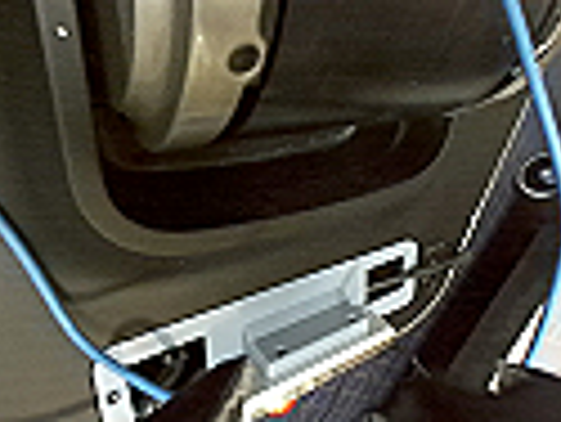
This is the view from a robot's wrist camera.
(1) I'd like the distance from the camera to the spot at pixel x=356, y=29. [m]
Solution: 0.105 meters
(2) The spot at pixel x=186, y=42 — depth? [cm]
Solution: 8.8 centimeters
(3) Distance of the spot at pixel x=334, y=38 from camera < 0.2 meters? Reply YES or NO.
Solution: YES
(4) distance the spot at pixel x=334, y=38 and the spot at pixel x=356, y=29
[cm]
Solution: 0.7 centimeters
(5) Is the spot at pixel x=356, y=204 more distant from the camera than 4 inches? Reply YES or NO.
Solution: YES
